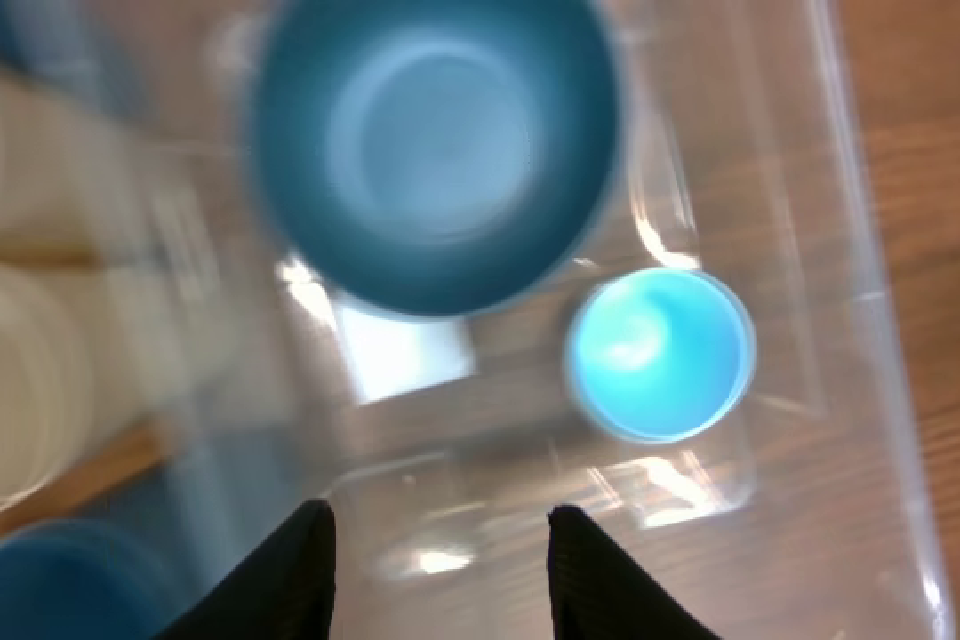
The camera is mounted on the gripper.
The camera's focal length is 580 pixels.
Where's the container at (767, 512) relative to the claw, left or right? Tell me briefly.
The container at (767, 512) is positioned to the gripper's right.
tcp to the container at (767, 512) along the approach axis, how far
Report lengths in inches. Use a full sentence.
The container at (767, 512) lies ahead of the gripper tips, along the gripper axis, by 7.5 inches.
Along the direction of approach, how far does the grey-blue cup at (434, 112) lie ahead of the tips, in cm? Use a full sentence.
The grey-blue cup at (434, 112) lies ahead of the gripper tips, along the gripper axis, by 25.3 centimetres.
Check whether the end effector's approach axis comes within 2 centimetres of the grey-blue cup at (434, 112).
No.
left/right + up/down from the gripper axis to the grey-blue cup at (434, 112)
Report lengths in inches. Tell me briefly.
You'd move 0.3 inches to the left and 1.5 inches up.
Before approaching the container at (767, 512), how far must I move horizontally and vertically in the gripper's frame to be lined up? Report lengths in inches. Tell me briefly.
Shift 7.6 inches to the right and 7.2 inches down.
